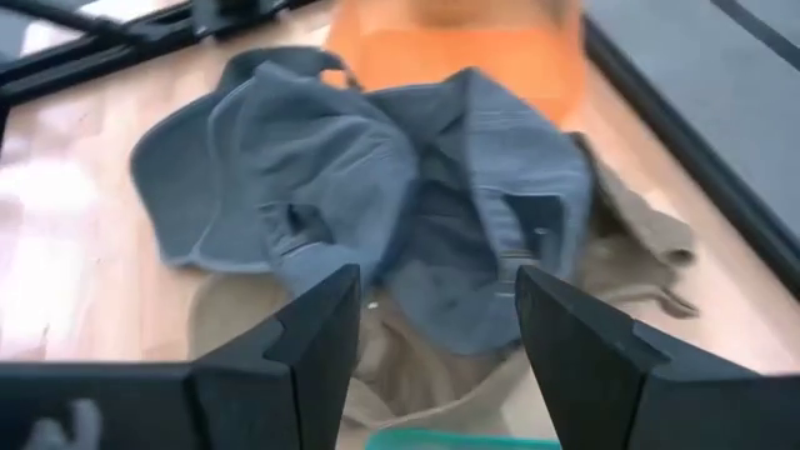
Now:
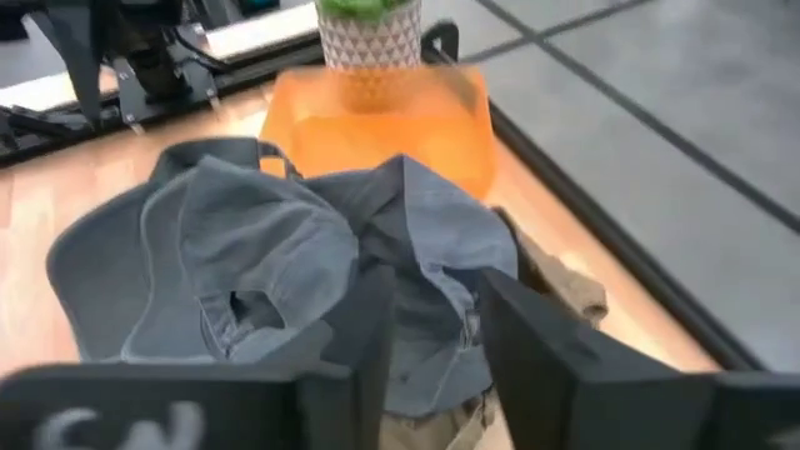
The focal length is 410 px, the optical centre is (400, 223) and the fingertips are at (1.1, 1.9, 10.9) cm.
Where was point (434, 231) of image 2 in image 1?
[497, 156]
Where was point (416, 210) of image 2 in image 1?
[479, 132]
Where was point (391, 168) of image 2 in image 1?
[458, 84]
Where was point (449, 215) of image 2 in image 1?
[516, 139]
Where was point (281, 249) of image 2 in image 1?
[337, 164]
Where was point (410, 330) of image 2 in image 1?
[464, 258]
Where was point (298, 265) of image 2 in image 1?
[352, 183]
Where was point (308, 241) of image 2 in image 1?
[364, 158]
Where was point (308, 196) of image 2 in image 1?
[367, 111]
